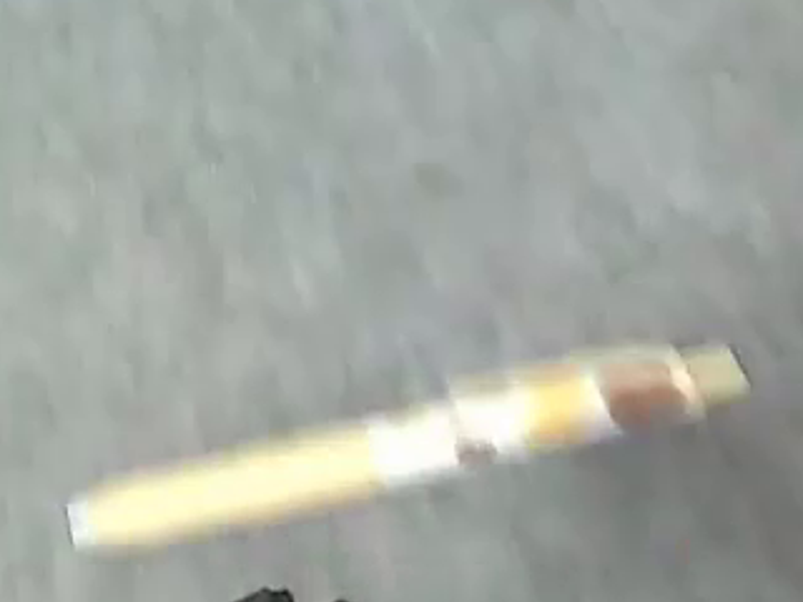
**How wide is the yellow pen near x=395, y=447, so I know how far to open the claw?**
around 18 mm

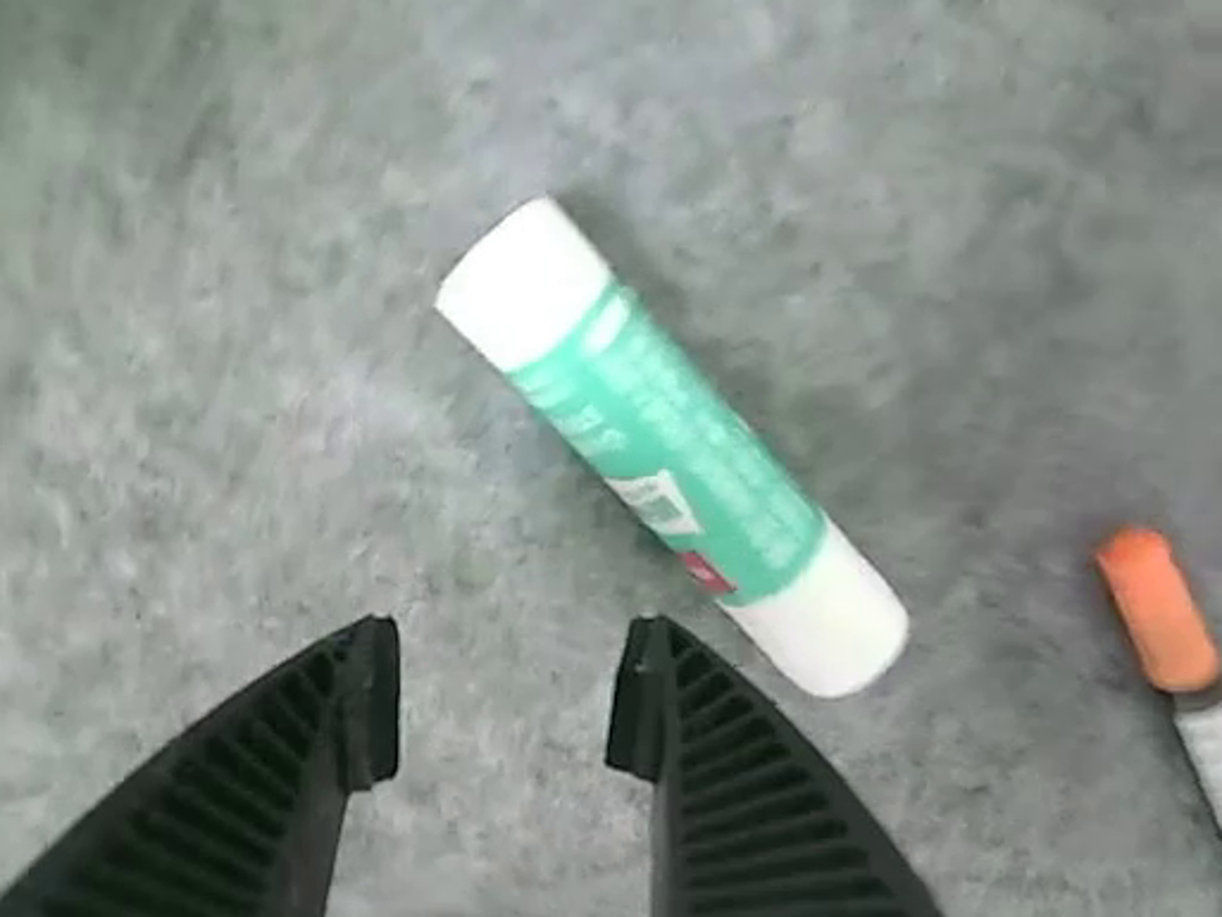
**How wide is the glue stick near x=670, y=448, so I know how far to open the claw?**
around 20 mm

